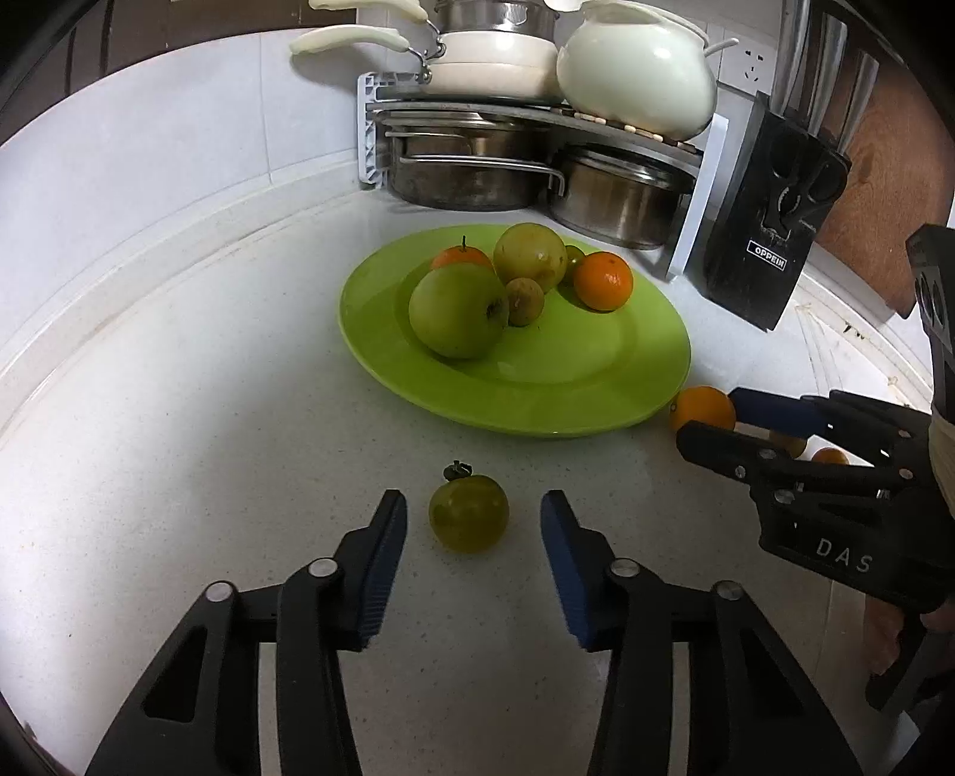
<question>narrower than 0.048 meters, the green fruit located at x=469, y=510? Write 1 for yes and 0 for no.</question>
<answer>1</answer>
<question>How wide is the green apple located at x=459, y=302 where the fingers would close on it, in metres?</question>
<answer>About 0.049 meters across.</answer>
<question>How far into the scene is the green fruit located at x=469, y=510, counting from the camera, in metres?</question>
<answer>Maybe 0.119 meters.</answer>
